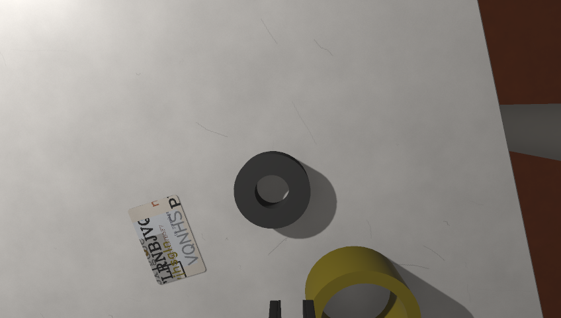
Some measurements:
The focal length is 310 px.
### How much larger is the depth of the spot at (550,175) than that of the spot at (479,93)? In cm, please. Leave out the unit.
85.9

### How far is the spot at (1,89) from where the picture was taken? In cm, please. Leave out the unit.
29.5

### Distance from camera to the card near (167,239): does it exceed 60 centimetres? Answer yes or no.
no

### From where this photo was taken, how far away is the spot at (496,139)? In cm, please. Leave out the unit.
28.8

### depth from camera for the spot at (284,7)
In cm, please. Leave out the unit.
27.6

